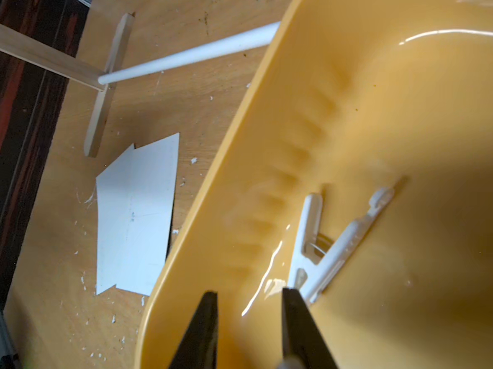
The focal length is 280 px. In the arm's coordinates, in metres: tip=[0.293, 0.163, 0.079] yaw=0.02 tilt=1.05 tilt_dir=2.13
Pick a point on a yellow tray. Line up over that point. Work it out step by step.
Yellow tray: pixel (446, 80)
Spot straight below the gripper: (245, 306)
Gap right in the picture ~ 0.067 m
Gap up in the picture ~ 0.090 m
Picture right, in the arm's axes = (cos(yaw), sin(yaw)) = (cos(0.02), sin(0.02)) = (1.000, 0.020)
Picture up, in the arm's axes = (-sin(yaw), cos(yaw)) = (-0.020, 1.000)
Move = gap right * picture right + gap up * picture up = 0.067 * (1.000, 0.020) + 0.090 * (-0.020, 1.000) = (0.065, 0.091) m
Target = tip + move = (0.293, 0.163) + (0.065, 0.091) = (0.358, 0.254) m
Length of the move = sqrt(0.065**2 + 0.091**2) = 0.112 m
Lined up before the move (within 0.02 m)? 0.112 >= 0.02, so no
